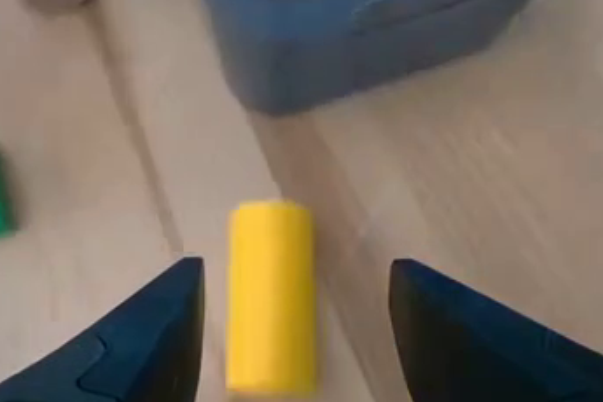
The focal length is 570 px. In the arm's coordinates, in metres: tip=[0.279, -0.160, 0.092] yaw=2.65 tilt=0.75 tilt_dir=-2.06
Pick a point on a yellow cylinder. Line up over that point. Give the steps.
Yellow cylinder: at (268, 296)
Going straight down, the gripper lands at: (280, 347)
Gap right in the image ≈ -0.003 m
Gap up in the image ≈ 0.016 m
Image right, in the arm's axes = (cos(yaw), sin(yaw)) = (cos(2.65), sin(2.65)) = (-0.882, 0.472)
Image up, in the arm's axes = (-sin(yaw), cos(yaw)) = (-0.472, -0.882)
Move = gap right × image right + gap up × image up = -0.003 × (-0.882, 0.472) + 0.016 × (-0.472, -0.882) = (-0.005, -0.016) m
Goal = tip + move = (0.279, -0.160) + (-0.005, -0.016) = (0.274, -0.176) m
Length of the move = √((-0.005)² + (-0.016)²) = 0.017 m
Lined up already (within 0.02 m)? 0.017 < 0.02, so yes
